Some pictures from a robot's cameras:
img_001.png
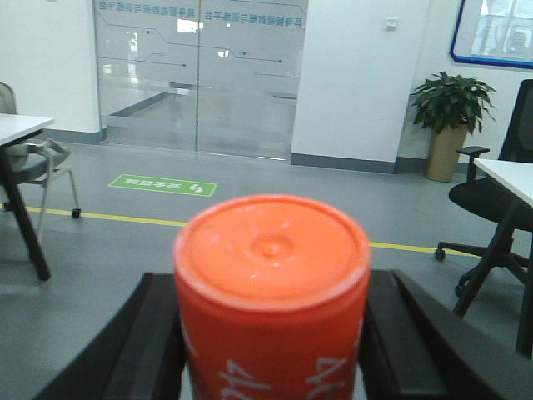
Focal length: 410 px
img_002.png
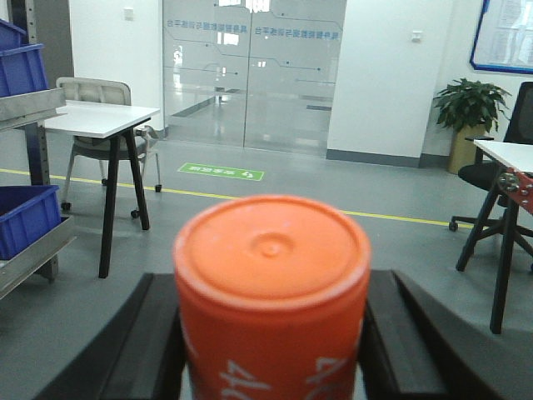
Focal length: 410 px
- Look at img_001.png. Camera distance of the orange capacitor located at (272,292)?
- 8 cm
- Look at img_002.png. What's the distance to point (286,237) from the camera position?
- 9 cm
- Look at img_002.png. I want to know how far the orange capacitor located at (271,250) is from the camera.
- 8 cm
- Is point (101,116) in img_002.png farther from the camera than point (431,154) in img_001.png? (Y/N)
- N
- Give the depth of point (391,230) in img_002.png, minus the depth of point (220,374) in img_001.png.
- 277 cm
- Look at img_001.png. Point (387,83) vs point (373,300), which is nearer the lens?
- Point (373,300)
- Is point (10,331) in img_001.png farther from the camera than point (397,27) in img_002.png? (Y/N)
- N
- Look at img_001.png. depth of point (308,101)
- 376 cm
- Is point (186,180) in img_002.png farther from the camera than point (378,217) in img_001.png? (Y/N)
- Y
